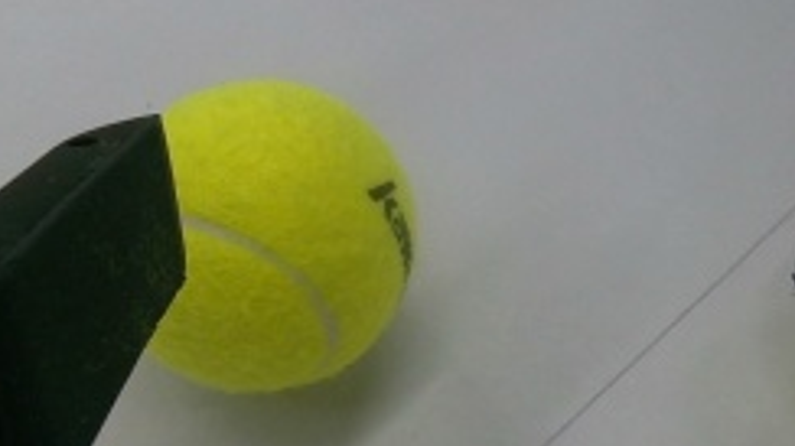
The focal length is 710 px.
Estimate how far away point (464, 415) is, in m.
0.168
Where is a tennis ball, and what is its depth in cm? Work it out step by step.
Location: (294, 196)
Opposite edges: (277, 388), (294, 85)
Apparent size = √((294 − 277)² + (388 − 85)²) = 303 px
Physical size ≈ 5.9 cm
Depth = focal length × physical size / apparent size = 710 × 5.9 / 303 = 13.8 cm
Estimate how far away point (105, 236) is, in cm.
7.8
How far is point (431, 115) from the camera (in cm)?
21.9
